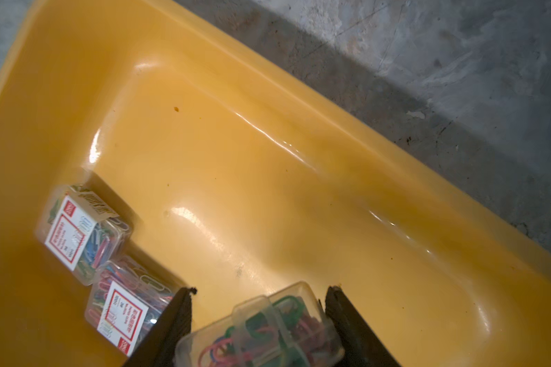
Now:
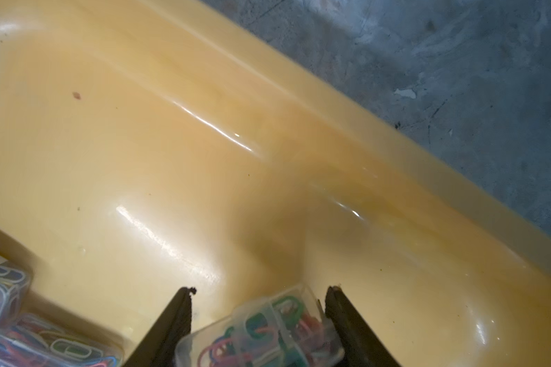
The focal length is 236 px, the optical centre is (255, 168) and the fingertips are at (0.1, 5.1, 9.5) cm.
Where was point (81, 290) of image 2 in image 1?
[161, 244]
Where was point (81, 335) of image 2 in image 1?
[157, 276]
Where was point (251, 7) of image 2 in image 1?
[296, 52]
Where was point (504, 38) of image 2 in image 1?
[505, 72]
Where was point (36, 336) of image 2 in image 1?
[131, 270]
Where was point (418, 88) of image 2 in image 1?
[427, 111]
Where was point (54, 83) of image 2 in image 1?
[164, 100]
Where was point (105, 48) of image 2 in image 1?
[198, 79]
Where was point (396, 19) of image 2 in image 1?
[408, 58]
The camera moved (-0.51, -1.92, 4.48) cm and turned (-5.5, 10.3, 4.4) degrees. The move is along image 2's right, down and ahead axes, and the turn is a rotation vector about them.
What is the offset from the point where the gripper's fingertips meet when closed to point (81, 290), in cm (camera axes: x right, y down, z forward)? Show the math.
Same point in image 1: (161, 244)
Lens distortion: small
Corrected for the turn = (161, 244) rotated by (5.5, -10.3, -4.4) degrees = (117, 234)
Parallax in y = 234 - 290 = -56 px
Pixels from centre = 234 - 168 = 66 px
Depth = (focal length * move down - pixels from centre * move ahead) / parallax = (236 * (-1.92) - 66 * 4.48) / (-56) = (-453.12 - 295.68) / (-56) = -748.8 / (-56) = 13.4 cm
Right of the camera ≈ -10.0 cm
Down from the camera ≈ 6.5 cm
Offset = (right, down, depth) - fingertips = (-10.0, 6.5, 13.4) - (0.1, 5.1, 9.5) = (-10.1, 1.4, 3.9) cm
If I closed now, would that point be between the fingertips? no
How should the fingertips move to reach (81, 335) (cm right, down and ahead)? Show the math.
Same point in image 1: (157, 276)
Lens distortion: small
Corrected for the turn = (157, 276) rotated by (5.5, -10.3, -4.4) degrees = (117, 267)
Parallax in y = 267 - 335 = -68 px
Pixels from centre = 267 - 168 = 99 px
Depth = (focal length * move down - pixels from centre * move ahead) / parallax = (236 * (-1.92) - 99 * 4.48) / (-68) = (-453.12 - 443.52) / (-68) = -896.64 / (-68) = 13.2 cm
Right of the camera ≈ -9.8 cm
Down from the camera ≈ 8.8 cm
Offset = (right, down, depth) - fingertips = (-9.8, 8.8, 13.2) - (0.1, 5.1, 9.5) = (-9.9, 3.7, 3.7) cm
If I closed now, would that point be between the fingertips? no
